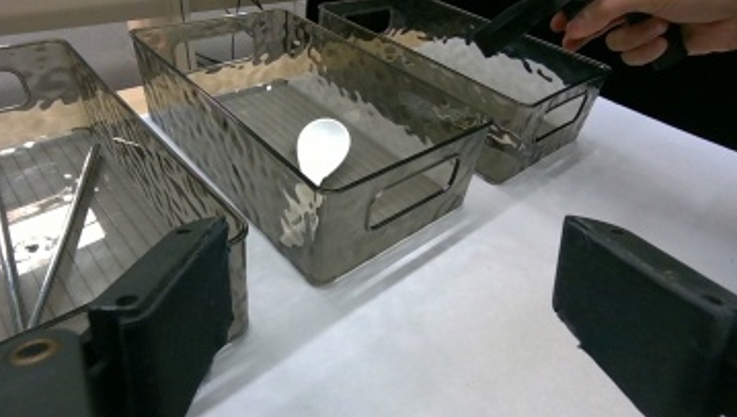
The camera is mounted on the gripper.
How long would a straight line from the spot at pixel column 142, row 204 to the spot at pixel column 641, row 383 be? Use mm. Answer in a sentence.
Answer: The segment joining the spot at pixel column 142, row 204 and the spot at pixel column 641, row 383 has a length of 310 millimeters.
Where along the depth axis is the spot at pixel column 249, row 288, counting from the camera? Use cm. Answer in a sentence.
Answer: Seen from the camera, the spot at pixel column 249, row 288 lies at a depth of 26.7 centimeters.
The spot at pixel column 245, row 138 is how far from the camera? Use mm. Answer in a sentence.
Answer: The camera is separated from the spot at pixel column 245, row 138 by 266 millimeters.
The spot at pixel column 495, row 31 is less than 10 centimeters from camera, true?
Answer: No.
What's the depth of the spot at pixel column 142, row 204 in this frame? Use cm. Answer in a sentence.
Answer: In camera coordinates, the spot at pixel column 142, row 204 has a depth of 30.6 centimeters.
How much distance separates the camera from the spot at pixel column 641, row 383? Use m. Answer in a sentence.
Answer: The estimated depth of the spot at pixel column 641, row 383 from the camera is 0.076 meters.
